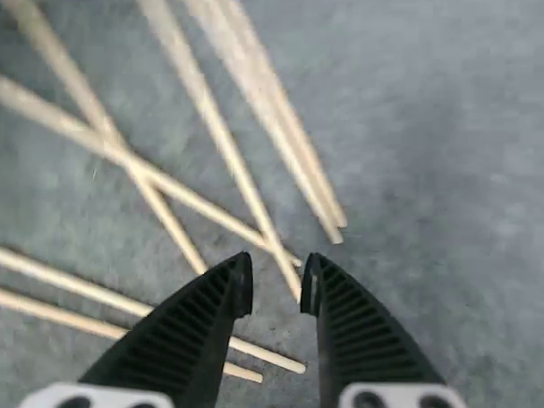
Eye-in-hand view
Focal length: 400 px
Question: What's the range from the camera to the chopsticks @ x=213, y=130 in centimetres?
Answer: It's about 22.0 centimetres away.

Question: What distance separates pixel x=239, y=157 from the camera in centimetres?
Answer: I'd estimate 22.4 centimetres.

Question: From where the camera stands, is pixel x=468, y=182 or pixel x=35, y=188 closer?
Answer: Pixel x=35, y=188 is nearer.

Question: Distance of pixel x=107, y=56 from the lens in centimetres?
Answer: Close to 21.0 centimetres.

